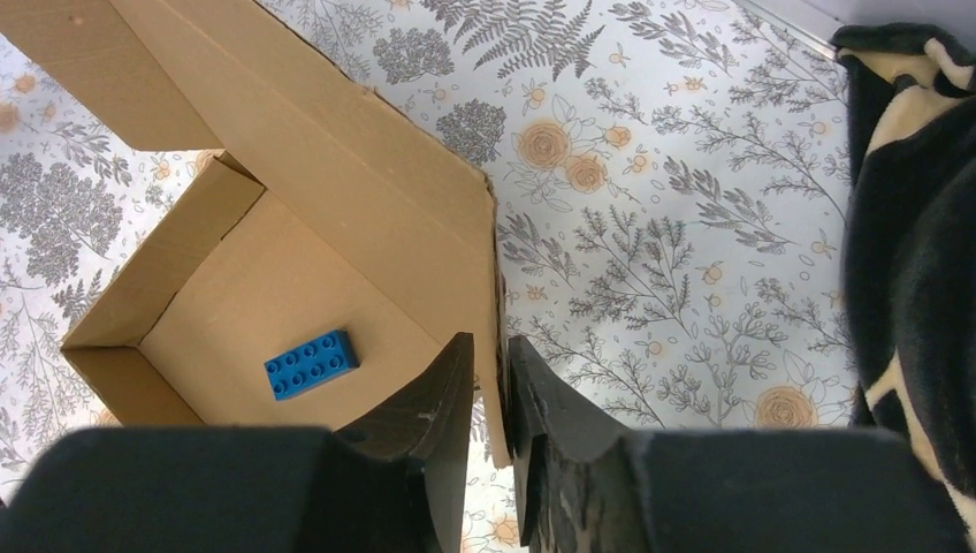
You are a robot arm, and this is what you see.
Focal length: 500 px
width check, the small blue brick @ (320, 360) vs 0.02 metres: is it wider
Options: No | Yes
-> Yes
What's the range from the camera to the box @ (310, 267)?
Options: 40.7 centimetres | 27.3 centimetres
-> 40.7 centimetres
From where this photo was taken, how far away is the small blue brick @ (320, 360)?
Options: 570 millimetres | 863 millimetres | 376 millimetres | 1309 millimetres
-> 376 millimetres
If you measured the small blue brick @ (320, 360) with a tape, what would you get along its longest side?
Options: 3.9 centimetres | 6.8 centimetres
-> 6.8 centimetres
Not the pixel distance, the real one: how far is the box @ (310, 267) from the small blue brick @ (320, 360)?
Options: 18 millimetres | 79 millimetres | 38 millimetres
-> 79 millimetres
